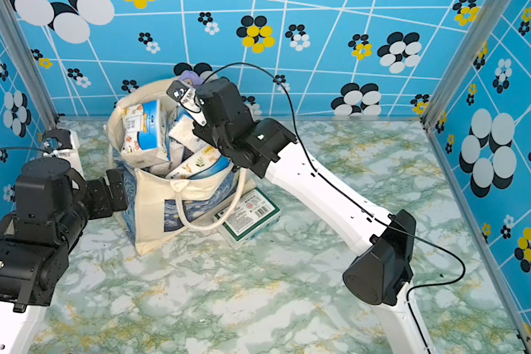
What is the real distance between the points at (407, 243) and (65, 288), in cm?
72.6
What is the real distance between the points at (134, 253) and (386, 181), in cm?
69.1
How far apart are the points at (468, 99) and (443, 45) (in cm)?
16.5
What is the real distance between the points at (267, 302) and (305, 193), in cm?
40.9
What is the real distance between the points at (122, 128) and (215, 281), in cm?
40.6
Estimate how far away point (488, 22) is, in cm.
97.7
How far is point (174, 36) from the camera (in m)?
1.063
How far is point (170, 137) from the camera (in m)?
0.872
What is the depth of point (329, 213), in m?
0.558
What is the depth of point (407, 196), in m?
1.043
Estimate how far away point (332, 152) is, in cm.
114.7
